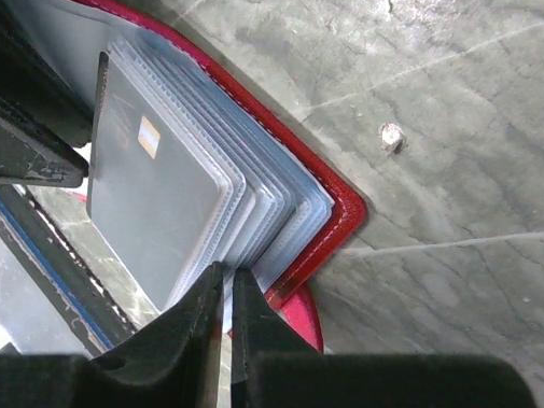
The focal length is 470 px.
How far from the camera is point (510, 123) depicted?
0.088 metres

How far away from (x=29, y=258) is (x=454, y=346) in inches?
12.54

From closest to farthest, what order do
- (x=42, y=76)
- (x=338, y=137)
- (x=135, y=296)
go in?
(x=338, y=137) < (x=42, y=76) < (x=135, y=296)

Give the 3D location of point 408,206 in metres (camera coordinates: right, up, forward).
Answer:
(0.032, -0.001, 0.111)

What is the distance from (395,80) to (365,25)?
0.013 meters

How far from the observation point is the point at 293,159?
12.2cm

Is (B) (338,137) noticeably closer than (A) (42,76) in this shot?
Yes

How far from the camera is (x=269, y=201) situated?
0.116m

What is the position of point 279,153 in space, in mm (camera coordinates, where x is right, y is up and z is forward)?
(2, 13, 122)

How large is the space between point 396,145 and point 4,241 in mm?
369

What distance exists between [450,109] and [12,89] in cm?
13.5

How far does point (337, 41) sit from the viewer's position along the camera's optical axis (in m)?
0.102

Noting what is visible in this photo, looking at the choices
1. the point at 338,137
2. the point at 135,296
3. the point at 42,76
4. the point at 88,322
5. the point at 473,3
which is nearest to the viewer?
the point at 473,3

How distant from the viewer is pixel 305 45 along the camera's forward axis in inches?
4.22

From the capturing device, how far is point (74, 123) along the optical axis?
0.164 m

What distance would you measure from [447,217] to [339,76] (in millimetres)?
39

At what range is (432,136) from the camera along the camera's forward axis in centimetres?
9.9

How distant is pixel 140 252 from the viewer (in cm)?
16.5

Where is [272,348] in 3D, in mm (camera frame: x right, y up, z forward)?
(0, -25, 81)

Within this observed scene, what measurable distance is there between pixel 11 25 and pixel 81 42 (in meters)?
0.025

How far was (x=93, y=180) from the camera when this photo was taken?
16.7cm

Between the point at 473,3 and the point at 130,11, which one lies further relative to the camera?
the point at 130,11

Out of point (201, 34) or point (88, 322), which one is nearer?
point (201, 34)
